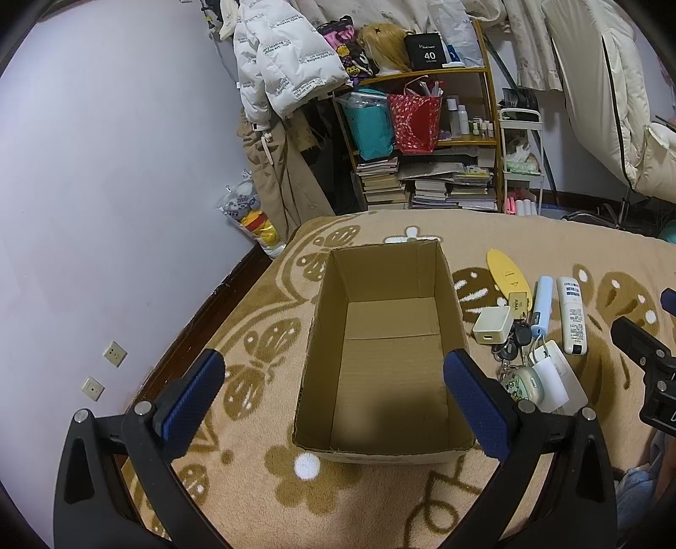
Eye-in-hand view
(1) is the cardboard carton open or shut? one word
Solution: Open
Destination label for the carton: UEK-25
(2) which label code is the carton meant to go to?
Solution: Label UEK-25
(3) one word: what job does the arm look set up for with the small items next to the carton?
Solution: Packing
(4) Determine whether the square white charger at pixel x=491, y=324 or pixel x=494, y=229 is closer to the camera.
Solution: The nearer one is the square white charger at pixel x=491, y=324.
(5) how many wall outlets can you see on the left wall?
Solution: There are two wall outlets.
(6) Okay, pixel x=320, y=187 versus the spot at pixel x=541, y=306: which one's closer to the camera?
Solution: The spot at pixel x=541, y=306 sits closer.
